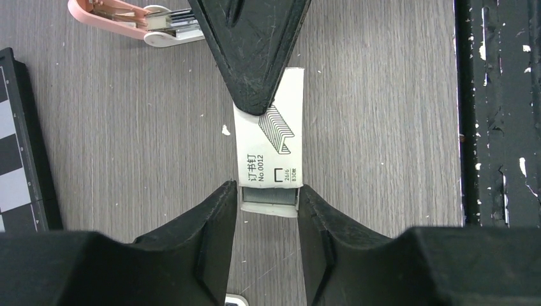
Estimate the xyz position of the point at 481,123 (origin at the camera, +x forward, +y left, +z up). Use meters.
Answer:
(0.209, -0.163, 0.024)

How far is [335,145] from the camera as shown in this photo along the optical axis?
0.230m

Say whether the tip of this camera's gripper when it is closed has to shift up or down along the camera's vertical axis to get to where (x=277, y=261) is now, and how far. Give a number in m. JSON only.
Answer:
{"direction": "down", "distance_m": 0.073}

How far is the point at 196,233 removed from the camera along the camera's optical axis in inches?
3.07

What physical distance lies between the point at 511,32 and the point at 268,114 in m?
0.218

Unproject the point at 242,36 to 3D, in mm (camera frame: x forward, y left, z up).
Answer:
(104, 11, 45)

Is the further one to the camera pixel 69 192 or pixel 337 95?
pixel 69 192

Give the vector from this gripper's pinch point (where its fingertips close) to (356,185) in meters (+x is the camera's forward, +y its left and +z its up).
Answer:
(0.076, -0.073, -0.007)

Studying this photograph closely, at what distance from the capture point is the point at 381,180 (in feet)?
0.728

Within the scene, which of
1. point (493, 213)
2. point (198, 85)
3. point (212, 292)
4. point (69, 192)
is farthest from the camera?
point (69, 192)

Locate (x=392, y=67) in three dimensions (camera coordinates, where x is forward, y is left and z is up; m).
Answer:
(0.224, -0.100, 0.072)

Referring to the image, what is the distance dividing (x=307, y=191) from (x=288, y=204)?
0.054 ft

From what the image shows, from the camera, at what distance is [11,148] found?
10.49 inches

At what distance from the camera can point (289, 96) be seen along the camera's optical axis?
116 millimetres

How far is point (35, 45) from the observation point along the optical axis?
0.291 m

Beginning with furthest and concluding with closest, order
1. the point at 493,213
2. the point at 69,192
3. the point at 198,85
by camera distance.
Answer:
the point at 69,192
the point at 198,85
the point at 493,213

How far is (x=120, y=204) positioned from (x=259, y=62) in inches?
8.98

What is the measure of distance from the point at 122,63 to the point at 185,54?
0.067m

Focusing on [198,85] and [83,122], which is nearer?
[198,85]

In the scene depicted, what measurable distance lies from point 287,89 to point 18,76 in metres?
0.308

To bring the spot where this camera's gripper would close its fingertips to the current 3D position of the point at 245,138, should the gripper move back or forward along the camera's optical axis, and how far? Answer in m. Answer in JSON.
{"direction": "back", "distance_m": 0.026}

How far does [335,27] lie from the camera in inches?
9.22

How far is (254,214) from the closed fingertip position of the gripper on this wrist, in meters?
0.097

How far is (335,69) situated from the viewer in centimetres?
23.3

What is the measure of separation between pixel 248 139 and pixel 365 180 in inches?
5.36

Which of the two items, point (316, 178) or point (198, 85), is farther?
point (198, 85)

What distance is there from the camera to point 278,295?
23.3 cm
